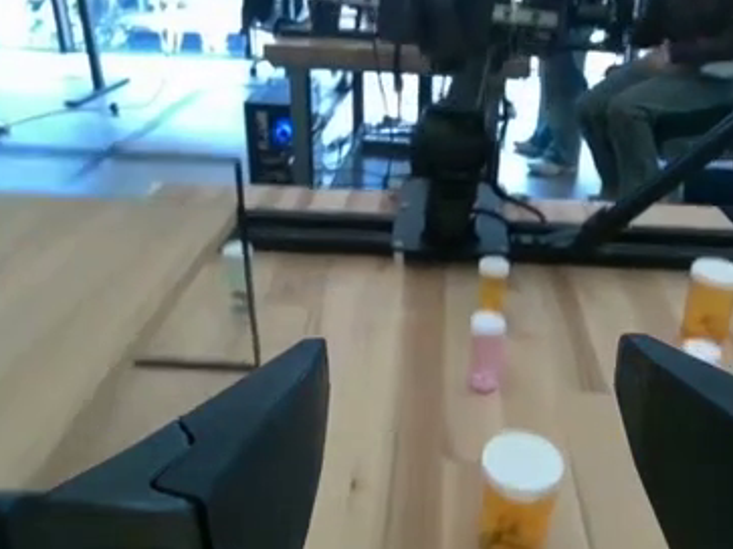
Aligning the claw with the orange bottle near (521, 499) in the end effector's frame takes 48 mm to the right and 189 mm down.
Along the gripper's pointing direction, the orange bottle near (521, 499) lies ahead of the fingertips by 187 mm.
